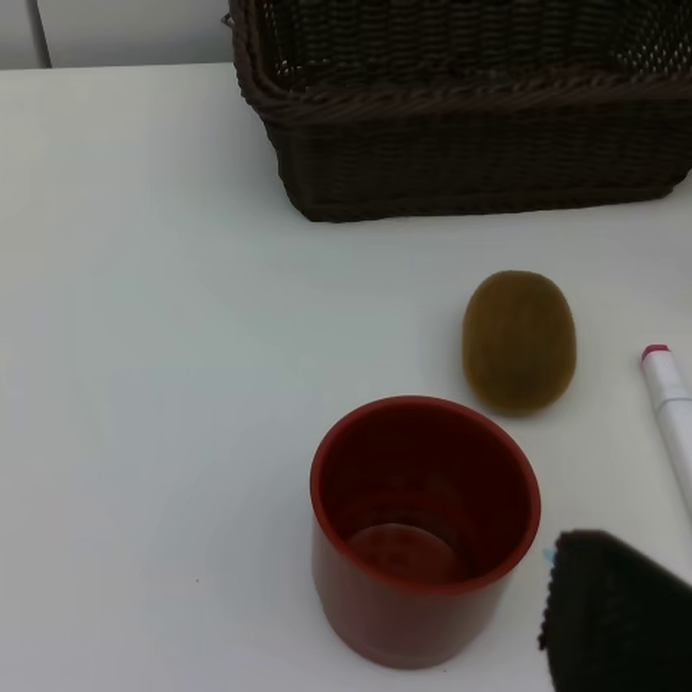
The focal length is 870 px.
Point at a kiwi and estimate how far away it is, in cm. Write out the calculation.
Location: (518, 339)
Opposite edges: (462, 343), (575, 343)
Span in pixels = 575 - 462 = 113 px
Physical span ≈ 5.5 cm
Distance from the camera = focal length × physical span / span in pixels = 870 × 5.5 / 113 = 42.3 cm
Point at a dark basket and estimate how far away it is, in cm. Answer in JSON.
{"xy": [462, 144], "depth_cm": 48.8}
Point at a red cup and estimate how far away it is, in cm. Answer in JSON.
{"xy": [426, 526], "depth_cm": 39.8}
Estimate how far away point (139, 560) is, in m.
0.409
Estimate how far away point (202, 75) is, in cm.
66.4
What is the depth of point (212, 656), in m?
0.378
